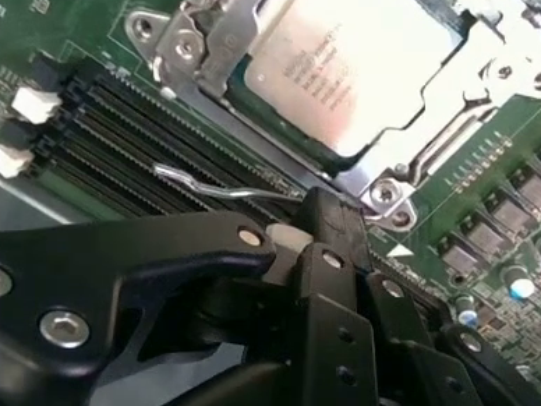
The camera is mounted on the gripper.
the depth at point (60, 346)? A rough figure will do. Close to 7 centimetres.
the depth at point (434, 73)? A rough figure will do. Close to 15 centimetres.
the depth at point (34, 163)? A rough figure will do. Close to 16 centimetres.
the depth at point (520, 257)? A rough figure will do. Close to 18 centimetres.
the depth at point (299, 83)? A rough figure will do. Close to 15 centimetres.
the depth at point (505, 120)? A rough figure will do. Close to 16 centimetres.
